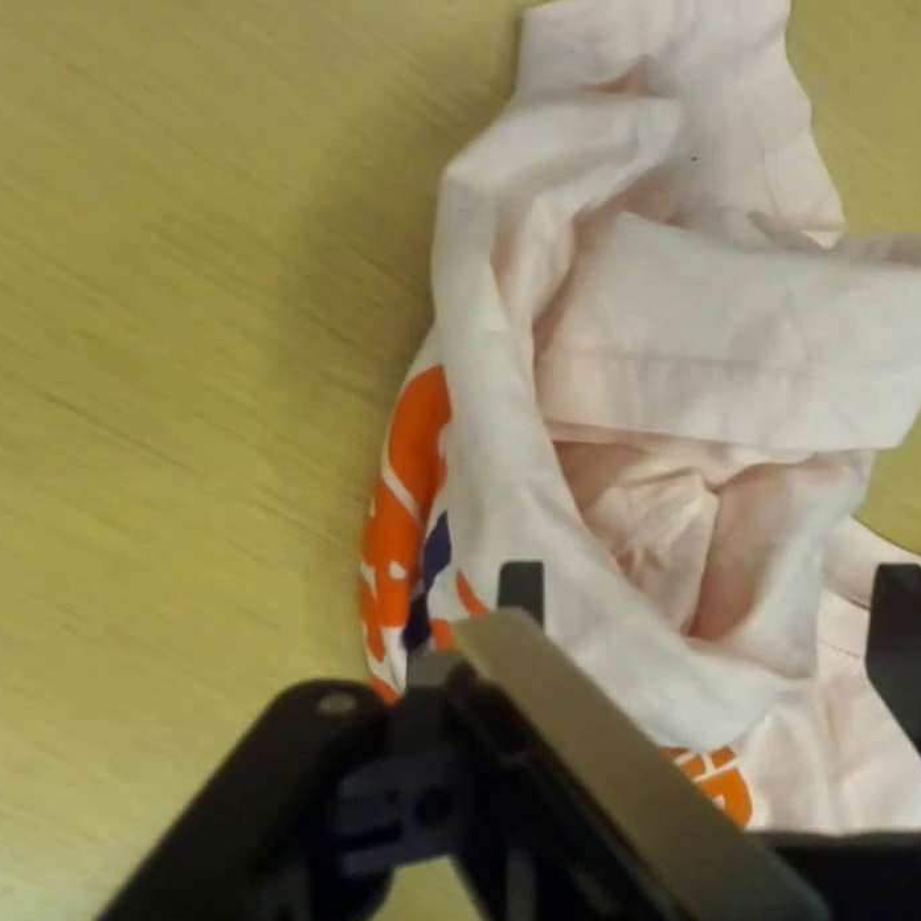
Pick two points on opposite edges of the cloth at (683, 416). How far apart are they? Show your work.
Actual size ~ 14.8 cm
Endpoints: (391, 428), (920, 407)
Apparent size = sqrt((920 - 391)**2 + (428 - 407)**2) = 529 px
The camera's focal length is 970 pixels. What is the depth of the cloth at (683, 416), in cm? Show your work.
Depth = focal length * actual size / apparent size = 970 * 14.8 / 529 = 27.1 cm
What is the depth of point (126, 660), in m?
0.28
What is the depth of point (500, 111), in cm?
28.0
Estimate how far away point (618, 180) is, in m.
0.26
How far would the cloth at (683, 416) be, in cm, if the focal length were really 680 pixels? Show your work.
Depth = focal length * actual size / apparent size = 680 * 14.8 / 529 = 19.0 cm
